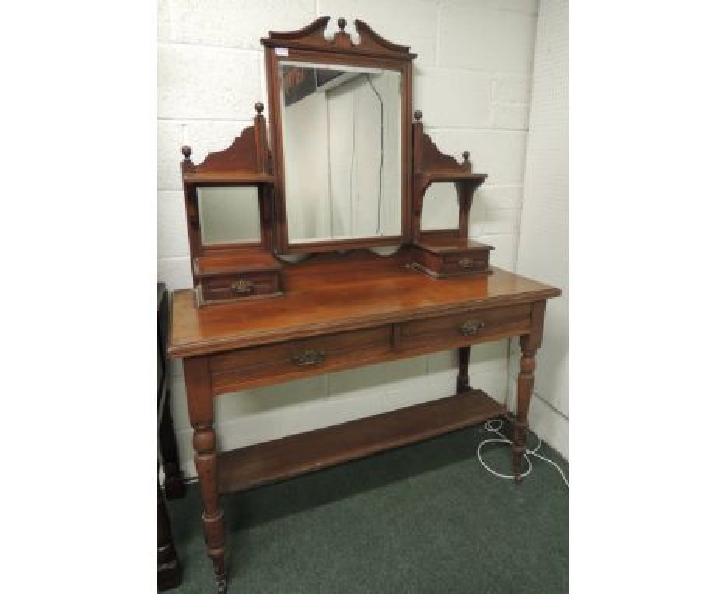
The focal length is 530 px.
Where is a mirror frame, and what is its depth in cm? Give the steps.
Pixel: (339, 55)
Edge pixels: (330, 17), (346, 248)
Apparent span = √((346 − 330)² + (248 − 17)²) = 232 px
Real span ≈ 76.1 cm
Distance from the camera = focal length × real span ÷ apparent span = 530 × 76.1 ÷ 232 = 173.8 cm
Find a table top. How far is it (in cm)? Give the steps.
Pixel: (339, 303)
Edge pixels: (171, 325), (560, 291)
Apparent span = √((560 − 171)² + (325 − 291)²) = 390 px
Real span ≈ 120.9 cm
Distance from the camera = focal length × real span ÷ apparent span = 530 × 120.9 ÷ 390 = 164.3 cm
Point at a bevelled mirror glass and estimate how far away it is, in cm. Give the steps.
Pixel: (341, 151)
Edge pixels: (336, 64), (347, 238)
Apparent span = √((347 − 336)² + (238 − 64)²) = 174 px
Real span ≈ 60.4 cm
Distance from the camera = focal length × real span ÷ apparent span = 530 × 60.4 ÷ 174 = 184.0 cm
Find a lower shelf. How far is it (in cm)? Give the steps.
Pixel: (352, 440)
Edge pixels: (218, 475), (498, 403)
Apparent span = √((498 − 218)² + (475 − 403)²) = 289 px
Real span ≈ 102.5 cm
Distance from the camera = focal length × real span ÷ apparent span = 530 × 102.5 ÷ 289 = 188.0 cm
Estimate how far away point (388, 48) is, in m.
1.843
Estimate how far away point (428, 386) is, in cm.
237.1
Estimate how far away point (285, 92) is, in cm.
174.0
